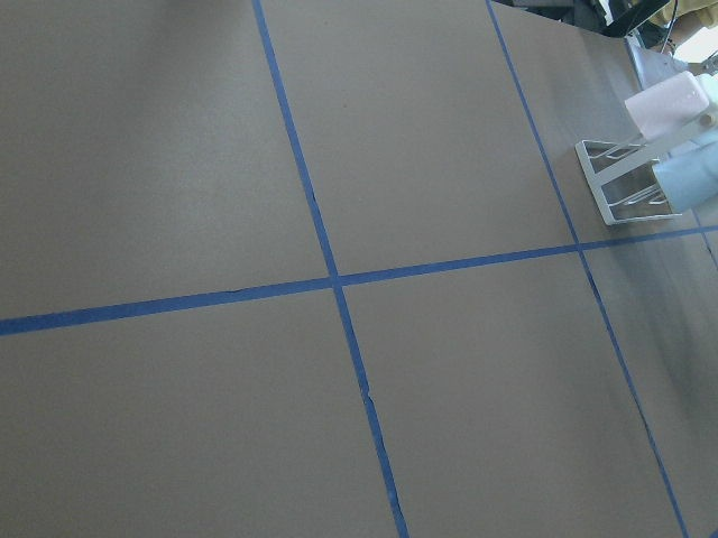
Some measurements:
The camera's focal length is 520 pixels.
Q: Checking: how far is the spot at column 15, row 226 from my camera right now in cm?
A: The camera is 34.3 centimeters from the spot at column 15, row 226.
Q: Checking: how far is the spot at column 106, row 96 from my camera right now in cm?
A: The camera is 40.7 centimeters from the spot at column 106, row 96.
Q: Checking: how far is the spot at column 599, row 31 from my camera right now in cm?
A: The camera is 113.7 centimeters from the spot at column 599, row 31.
Q: Checking: how far is the spot at column 215, row 169 from my camera right now in cm?
A: The camera is 43.9 centimeters from the spot at column 215, row 169.
